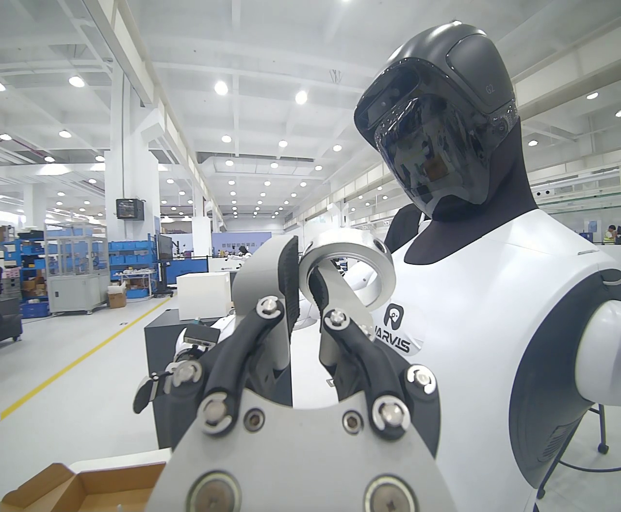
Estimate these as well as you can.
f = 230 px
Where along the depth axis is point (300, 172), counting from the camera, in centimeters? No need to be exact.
757
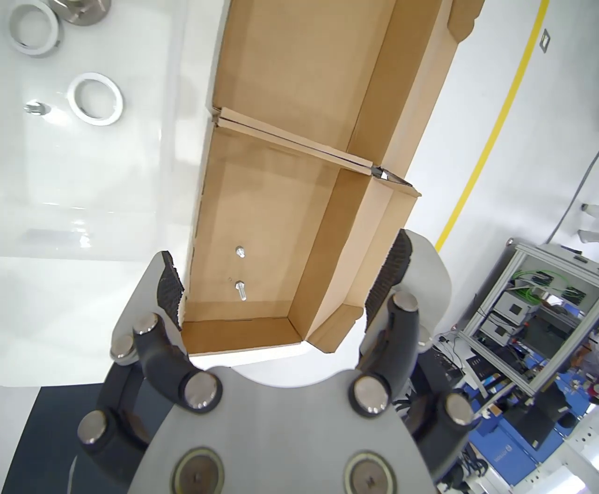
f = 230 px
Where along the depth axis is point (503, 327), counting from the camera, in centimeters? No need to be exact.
217
